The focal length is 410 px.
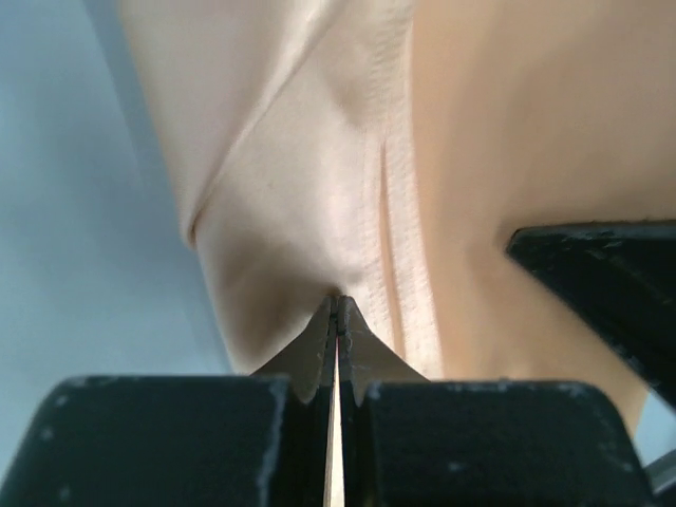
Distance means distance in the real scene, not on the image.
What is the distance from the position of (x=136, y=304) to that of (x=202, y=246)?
0.087ft

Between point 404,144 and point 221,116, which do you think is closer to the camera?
point 221,116

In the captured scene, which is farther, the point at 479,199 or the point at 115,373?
the point at 479,199

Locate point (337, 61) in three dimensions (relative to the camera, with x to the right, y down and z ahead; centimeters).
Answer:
(0.0, -5.3, 11.6)

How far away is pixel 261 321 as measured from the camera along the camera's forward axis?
0.135 metres

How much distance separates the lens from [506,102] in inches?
5.81

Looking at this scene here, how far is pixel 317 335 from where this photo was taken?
0.106m

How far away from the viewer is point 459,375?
7.16 inches

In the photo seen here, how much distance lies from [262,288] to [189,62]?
67mm

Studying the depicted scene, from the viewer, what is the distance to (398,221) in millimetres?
144

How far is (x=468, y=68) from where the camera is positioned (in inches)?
5.49

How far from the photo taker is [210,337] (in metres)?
0.136

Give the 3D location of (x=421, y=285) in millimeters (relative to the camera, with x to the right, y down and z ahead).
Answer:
(33, 13, 158)

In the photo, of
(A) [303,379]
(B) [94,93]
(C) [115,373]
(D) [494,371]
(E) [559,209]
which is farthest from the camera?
(D) [494,371]

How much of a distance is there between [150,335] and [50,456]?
0.341 feet

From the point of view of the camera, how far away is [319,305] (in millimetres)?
136

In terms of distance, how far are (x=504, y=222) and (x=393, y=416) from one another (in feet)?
0.480

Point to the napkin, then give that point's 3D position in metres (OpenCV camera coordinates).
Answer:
[317,190], at (-0.006, -0.018, 0.125)
